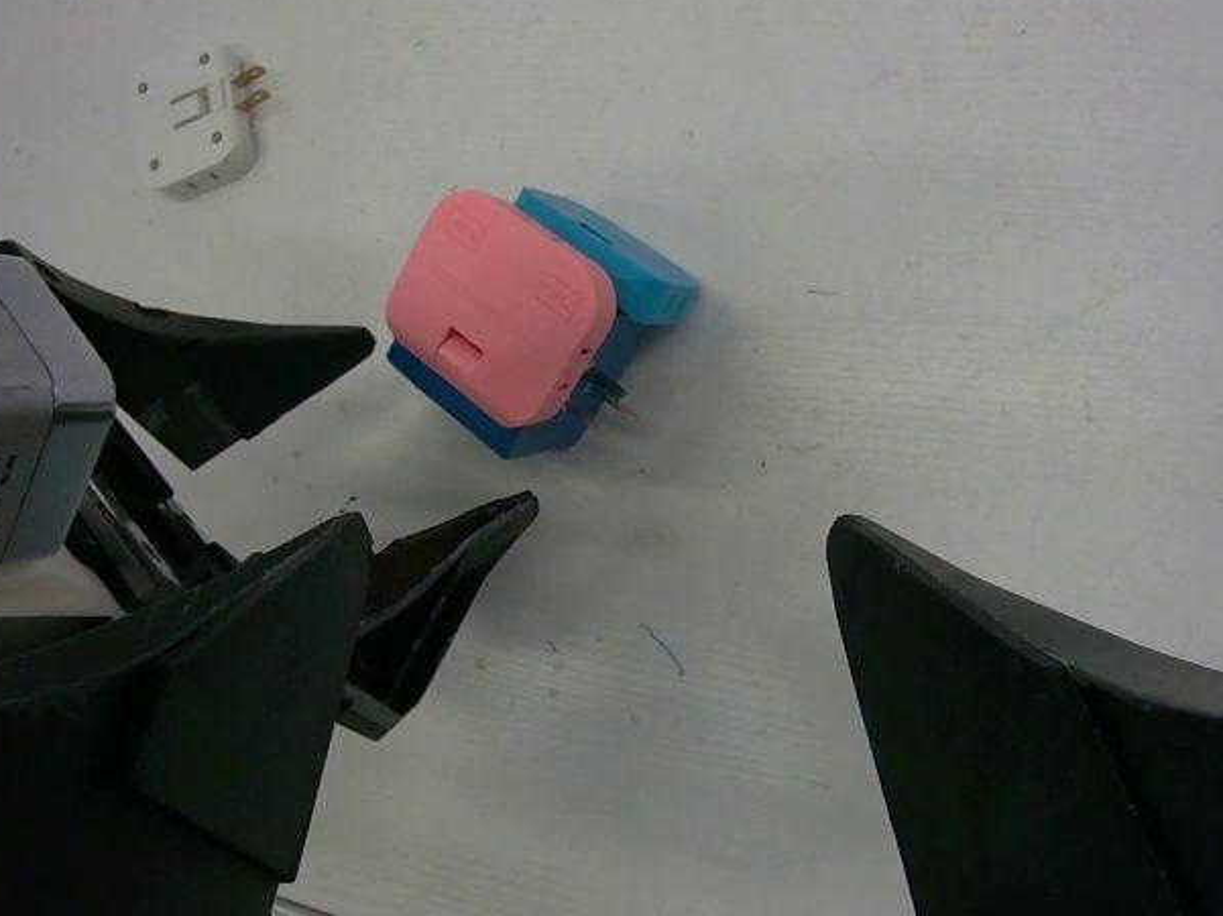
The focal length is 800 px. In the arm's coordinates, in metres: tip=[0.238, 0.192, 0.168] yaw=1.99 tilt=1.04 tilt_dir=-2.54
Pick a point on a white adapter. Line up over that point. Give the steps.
White adapter: pixel (196, 96)
Going straight down, the gripper lands at: (728, 544)
Error right in the image ≈ -0.234 m
Error up in the image ≈ 0.202 m
Image right, in the arm's axes = (cos(yaw), sin(yaw)) = (cos(1.99), sin(1.99)) = (-0.407, 0.913)
Image up, in the arm's axes = (-sin(yaw), cos(yaw)) = (-0.913, -0.407)
Move = error right × image right + error up × image up = -0.234 × (-0.407, 0.913) + 0.202 × (-0.913, -0.407) = (-0.089, -0.296) m
New position = tip + move = (0.238, 0.192) + (-0.089, -0.296) = (0.149, -0.104) m
Distance to move = √((-0.089)² + (-0.296)²) = 0.309 m
Lined up before the move (within 0.02 m)? 0.309 ≥ 0.02, so no
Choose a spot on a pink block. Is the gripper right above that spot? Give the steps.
Pink block: pixel (495, 300)
Going straight down, the gripper lands at: (728, 544)
Error right in the image ≈ -0.055 m
Error up in the image ≈ 0.071 m
Image right, in the arm's axes = (cos(yaw), sin(yaw)) = (cos(1.99), sin(1.99)) = (-0.407, 0.913)
Image up, in the arm's axes = (-sin(yaw), cos(yaw)) = (-0.913, -0.407)
Move = error right × image right + error up × image up = -0.055 × (-0.407, 0.913) + 0.071 × (-0.913, -0.407) = (-0.042, -0.079) m
New position = tip + move = (0.238, 0.192) + (-0.042, -0.079) = (0.196, 0.113) m
Distance to move = √((-0.042)² + (-0.079)²) = 0.089 m
Lined up (within 0.02 m)? 0.089 ≥ 0.02, so no
